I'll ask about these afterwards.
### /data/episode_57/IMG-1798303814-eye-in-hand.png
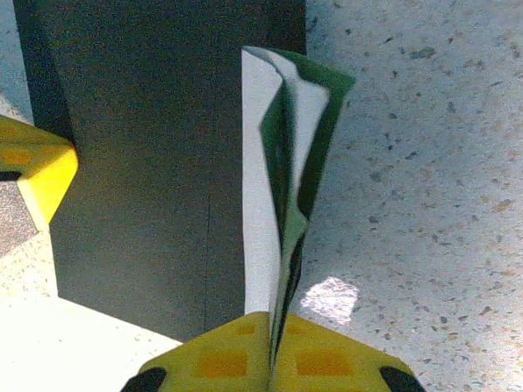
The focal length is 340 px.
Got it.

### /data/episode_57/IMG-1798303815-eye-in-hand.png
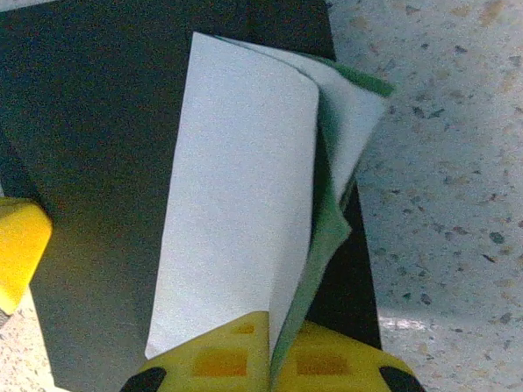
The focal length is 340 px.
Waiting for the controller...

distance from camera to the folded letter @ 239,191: 10.2 cm
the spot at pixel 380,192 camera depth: 9.0 cm
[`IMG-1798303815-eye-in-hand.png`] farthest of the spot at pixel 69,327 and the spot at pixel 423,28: the spot at pixel 69,327
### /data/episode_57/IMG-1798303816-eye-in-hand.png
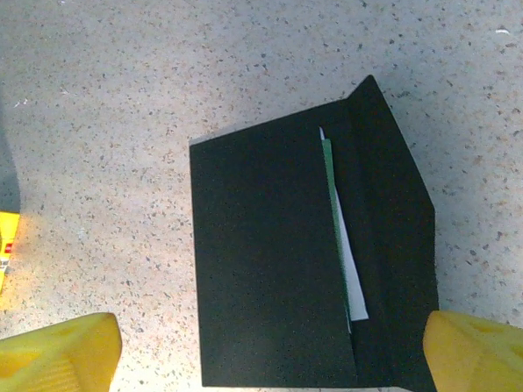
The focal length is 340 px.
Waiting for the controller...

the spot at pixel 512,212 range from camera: 17.9 cm
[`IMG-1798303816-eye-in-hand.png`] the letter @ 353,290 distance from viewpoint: 20.2 cm
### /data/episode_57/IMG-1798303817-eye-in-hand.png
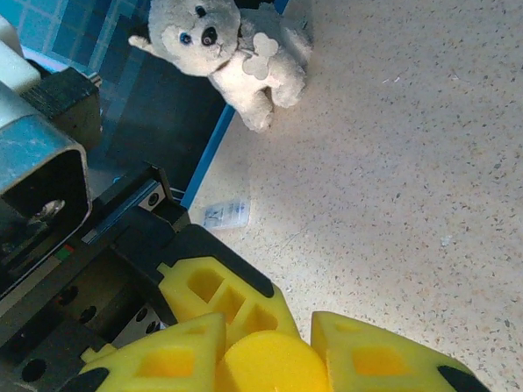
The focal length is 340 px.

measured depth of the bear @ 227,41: 40.3 cm
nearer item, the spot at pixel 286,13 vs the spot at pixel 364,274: the spot at pixel 364,274
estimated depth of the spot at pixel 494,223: 25.7 cm
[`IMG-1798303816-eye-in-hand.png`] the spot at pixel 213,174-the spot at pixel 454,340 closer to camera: the spot at pixel 454,340
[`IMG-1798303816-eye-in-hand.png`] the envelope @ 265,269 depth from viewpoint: 22.6 cm
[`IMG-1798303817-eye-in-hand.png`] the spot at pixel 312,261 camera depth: 39.1 cm
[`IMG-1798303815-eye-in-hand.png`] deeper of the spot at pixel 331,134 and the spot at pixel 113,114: the spot at pixel 113,114
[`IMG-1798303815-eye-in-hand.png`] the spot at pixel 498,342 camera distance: 8.9 cm
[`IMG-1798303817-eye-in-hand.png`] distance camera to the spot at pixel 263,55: 43.9 cm
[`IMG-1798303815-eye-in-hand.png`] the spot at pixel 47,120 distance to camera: 13.0 cm
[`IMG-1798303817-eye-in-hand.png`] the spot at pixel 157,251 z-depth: 11.6 cm
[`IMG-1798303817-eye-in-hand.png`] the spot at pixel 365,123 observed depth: 38.6 cm
